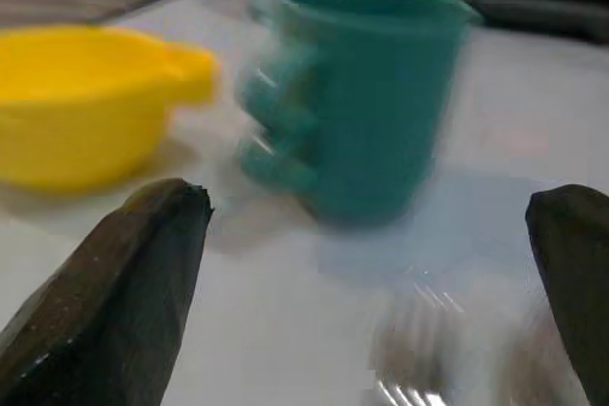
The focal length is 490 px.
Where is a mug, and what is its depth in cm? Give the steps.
Position in the image: (371, 98)
Edges: (255, 62), (438, 124)
Size in pixels = sqrt((438 - 255)^2 + (124 - 62)^2) = 193 px
Real size ≈ 7.2 cm
Distance from the camera = focal length * real size / size in pixels = 490 * 7.2 / 193 = 18.3 cm
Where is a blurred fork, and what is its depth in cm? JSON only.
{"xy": [408, 376], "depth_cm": 15.2}
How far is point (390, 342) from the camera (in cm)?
16.4
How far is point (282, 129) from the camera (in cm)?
17.5
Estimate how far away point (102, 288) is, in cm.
6.1
